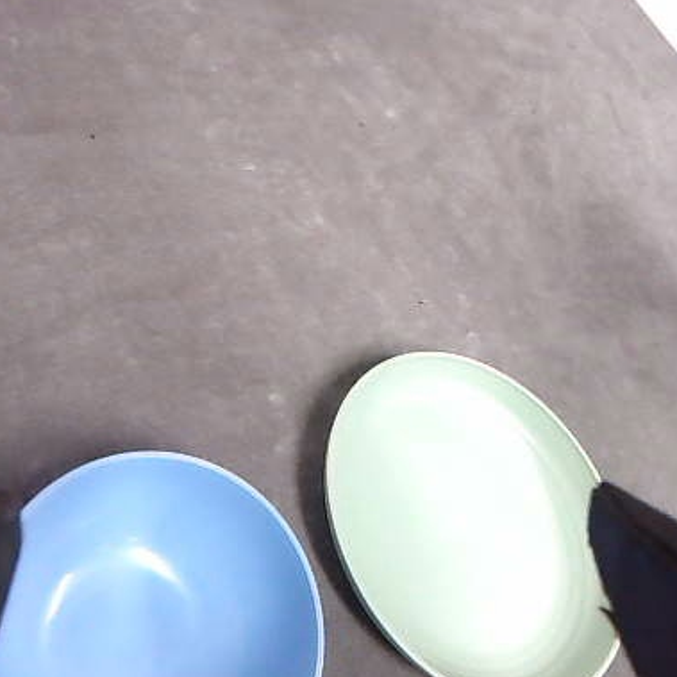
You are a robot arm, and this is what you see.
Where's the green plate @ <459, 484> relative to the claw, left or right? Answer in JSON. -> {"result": "right"}
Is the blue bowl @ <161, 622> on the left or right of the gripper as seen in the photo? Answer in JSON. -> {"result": "left"}
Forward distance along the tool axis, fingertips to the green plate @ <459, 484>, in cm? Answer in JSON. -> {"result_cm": 31.0}
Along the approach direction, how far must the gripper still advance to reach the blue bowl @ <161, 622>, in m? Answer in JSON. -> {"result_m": 0.183}
